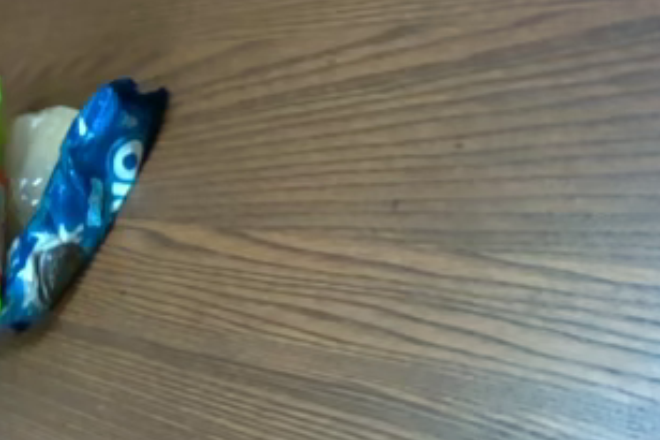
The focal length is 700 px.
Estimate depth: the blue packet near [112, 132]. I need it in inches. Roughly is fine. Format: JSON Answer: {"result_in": 17}
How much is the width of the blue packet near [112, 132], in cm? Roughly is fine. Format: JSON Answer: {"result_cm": 5}
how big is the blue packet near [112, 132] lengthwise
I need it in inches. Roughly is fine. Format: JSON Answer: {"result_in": 7}
